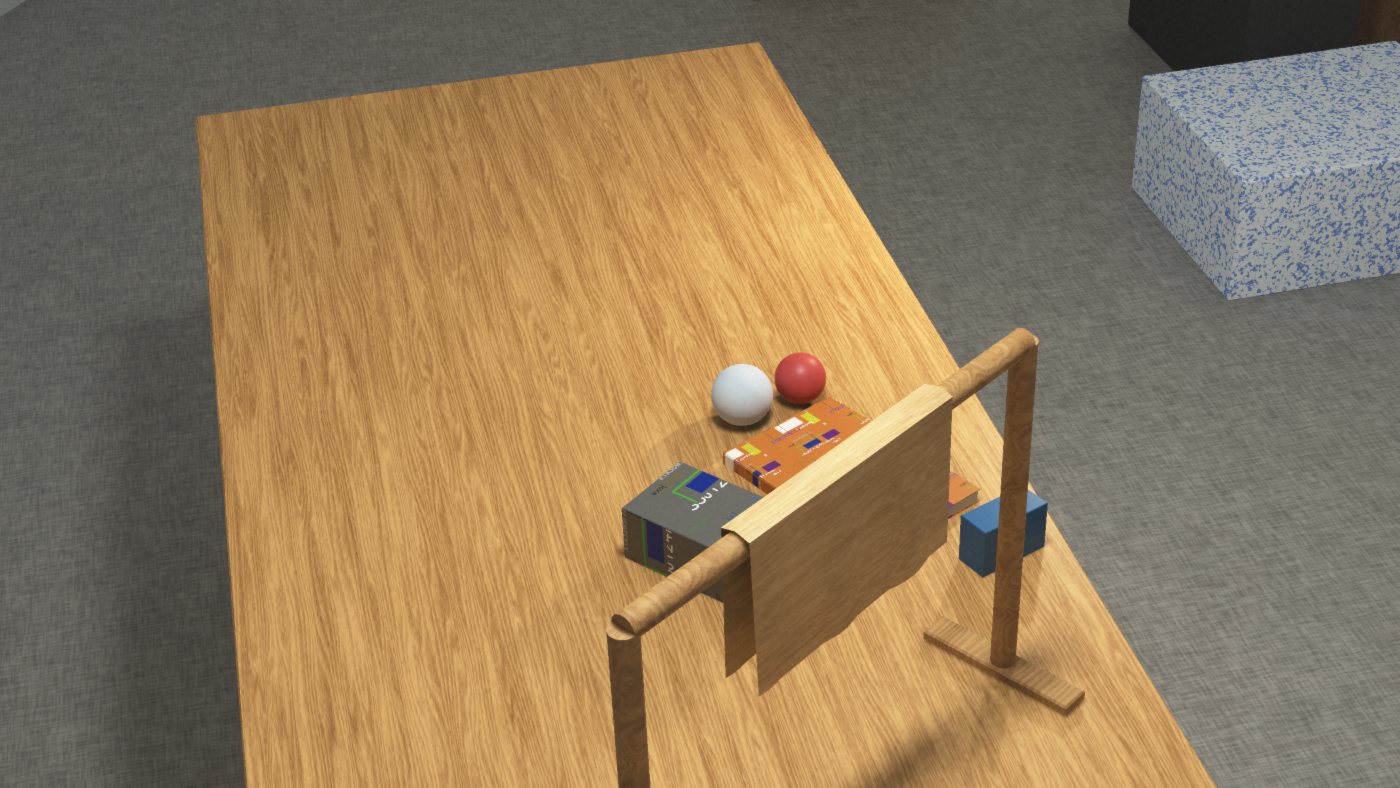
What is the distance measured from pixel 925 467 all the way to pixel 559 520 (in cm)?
58.9

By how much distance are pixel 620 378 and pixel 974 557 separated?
50.3 cm

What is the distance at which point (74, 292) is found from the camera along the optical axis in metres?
3.922

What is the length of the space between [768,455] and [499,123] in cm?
87.8

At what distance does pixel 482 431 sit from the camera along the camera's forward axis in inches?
88.59

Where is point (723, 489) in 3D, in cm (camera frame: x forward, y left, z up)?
(204.6, -2.3, -9.4)

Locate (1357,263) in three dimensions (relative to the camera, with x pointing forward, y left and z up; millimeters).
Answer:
(3780, -1200, 238)

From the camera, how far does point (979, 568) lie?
201.8 cm

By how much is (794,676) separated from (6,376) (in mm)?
2237

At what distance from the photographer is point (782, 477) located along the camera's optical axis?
2.139m

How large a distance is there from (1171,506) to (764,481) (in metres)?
1.328

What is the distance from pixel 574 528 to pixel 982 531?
1.362ft

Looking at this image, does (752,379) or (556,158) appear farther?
(556,158)

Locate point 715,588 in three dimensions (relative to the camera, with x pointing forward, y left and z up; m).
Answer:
(1.997, -0.015, -0.188)

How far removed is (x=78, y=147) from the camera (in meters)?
4.411

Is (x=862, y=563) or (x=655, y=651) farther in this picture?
(x=655, y=651)

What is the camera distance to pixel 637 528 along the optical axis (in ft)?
6.651

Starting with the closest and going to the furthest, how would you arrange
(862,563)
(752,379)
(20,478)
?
(862,563), (752,379), (20,478)

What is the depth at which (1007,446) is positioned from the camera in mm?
1758

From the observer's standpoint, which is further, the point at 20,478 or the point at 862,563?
the point at 20,478

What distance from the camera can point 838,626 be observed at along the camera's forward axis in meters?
1.610

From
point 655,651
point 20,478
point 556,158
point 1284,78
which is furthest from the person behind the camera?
point 1284,78

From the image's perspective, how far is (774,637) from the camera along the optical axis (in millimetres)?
1548
